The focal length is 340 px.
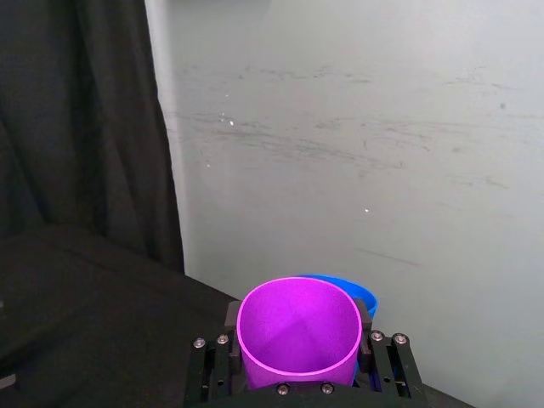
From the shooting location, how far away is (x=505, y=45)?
444mm

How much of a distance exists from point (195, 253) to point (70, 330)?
0.565 metres

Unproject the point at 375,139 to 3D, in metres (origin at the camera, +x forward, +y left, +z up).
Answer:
(0.586, -0.182, 0.114)

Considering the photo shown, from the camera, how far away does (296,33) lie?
594 millimetres

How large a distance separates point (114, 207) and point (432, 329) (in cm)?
76.3

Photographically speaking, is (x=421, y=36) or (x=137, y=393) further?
(x=421, y=36)

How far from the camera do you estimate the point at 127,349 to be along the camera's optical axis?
40.8cm

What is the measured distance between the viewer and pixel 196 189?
0.895 metres

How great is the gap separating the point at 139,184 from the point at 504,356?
847 millimetres

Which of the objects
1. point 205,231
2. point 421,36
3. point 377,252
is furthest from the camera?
point 205,231

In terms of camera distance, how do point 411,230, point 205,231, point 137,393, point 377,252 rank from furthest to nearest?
point 205,231
point 377,252
point 411,230
point 137,393

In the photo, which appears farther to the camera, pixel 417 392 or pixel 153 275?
pixel 153 275

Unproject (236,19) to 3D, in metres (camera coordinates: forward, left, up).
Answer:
(0.648, 0.067, 0.360)

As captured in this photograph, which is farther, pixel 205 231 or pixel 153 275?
pixel 205 231

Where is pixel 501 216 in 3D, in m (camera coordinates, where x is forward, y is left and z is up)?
(0.520, -0.360, -0.018)

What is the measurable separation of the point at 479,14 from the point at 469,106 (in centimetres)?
12.1

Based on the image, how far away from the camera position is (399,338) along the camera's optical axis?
13.5 cm

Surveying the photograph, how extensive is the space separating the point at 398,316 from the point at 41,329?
2.061 feet

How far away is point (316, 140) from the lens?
2.132ft

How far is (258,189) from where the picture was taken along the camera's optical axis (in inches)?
30.59

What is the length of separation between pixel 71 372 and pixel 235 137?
0.532 m

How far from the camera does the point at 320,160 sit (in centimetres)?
66.1

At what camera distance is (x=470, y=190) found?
531 mm
